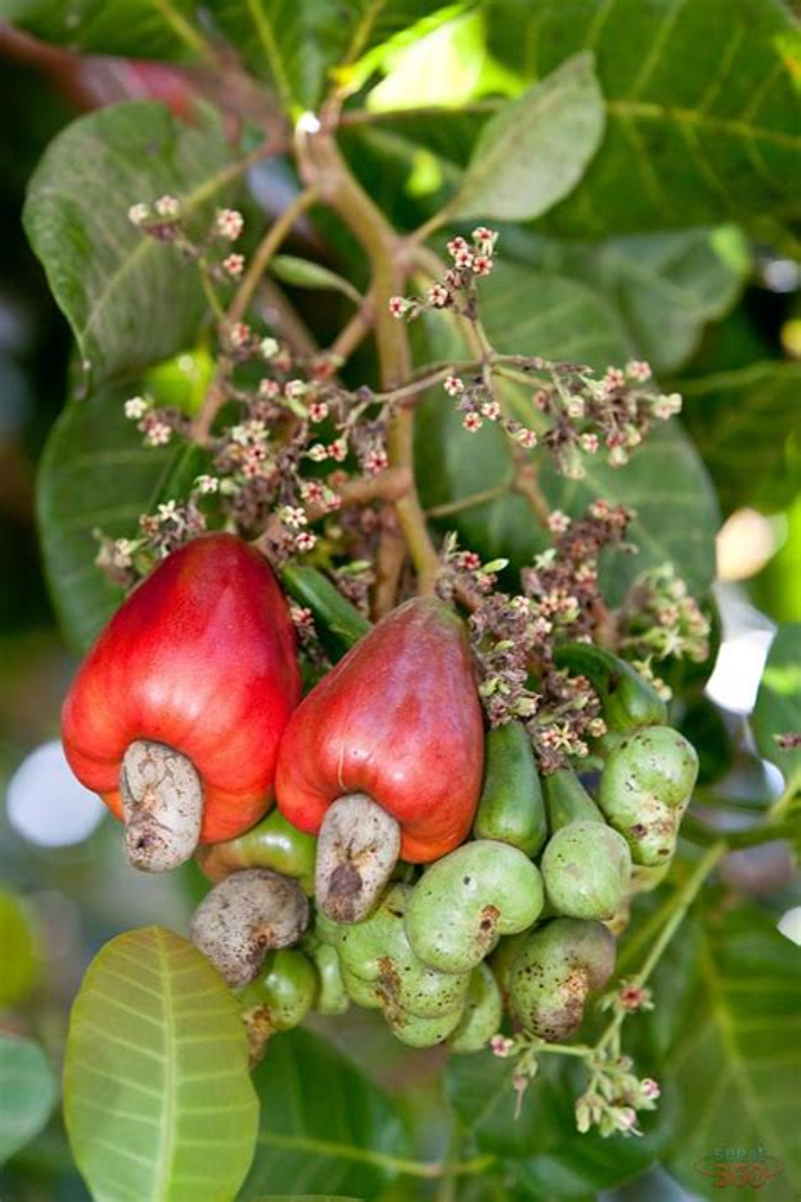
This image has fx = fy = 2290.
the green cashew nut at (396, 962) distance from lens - 59.9 cm
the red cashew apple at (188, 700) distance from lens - 61.0 cm
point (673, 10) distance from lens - 80.3 cm
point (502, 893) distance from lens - 58.6 cm
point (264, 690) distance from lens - 62.2 cm
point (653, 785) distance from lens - 61.5 cm
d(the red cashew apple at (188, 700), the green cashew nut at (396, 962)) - 8.8 cm
